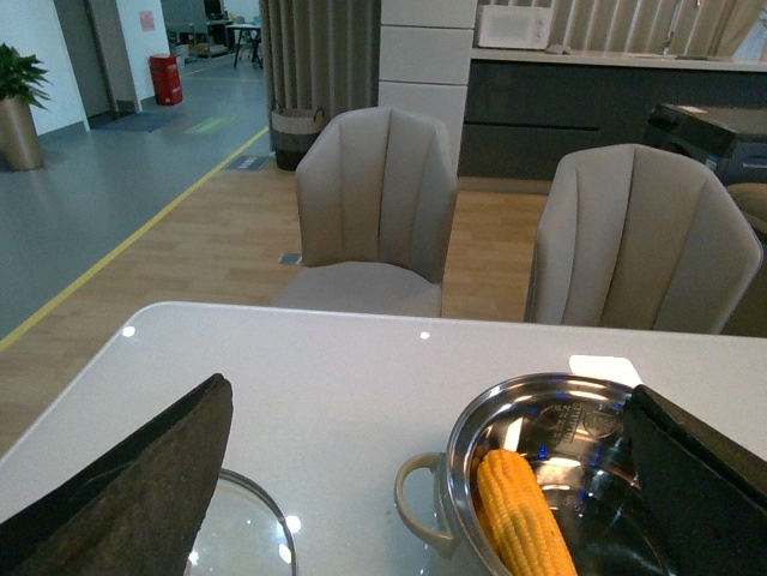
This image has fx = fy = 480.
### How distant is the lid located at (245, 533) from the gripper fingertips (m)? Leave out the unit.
0.419

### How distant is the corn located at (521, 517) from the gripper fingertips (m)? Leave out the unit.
0.295

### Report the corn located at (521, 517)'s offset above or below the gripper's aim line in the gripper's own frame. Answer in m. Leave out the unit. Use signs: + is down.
0.242

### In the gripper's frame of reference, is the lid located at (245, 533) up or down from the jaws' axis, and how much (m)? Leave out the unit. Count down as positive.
0.344

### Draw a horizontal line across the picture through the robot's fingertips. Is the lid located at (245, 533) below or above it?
below

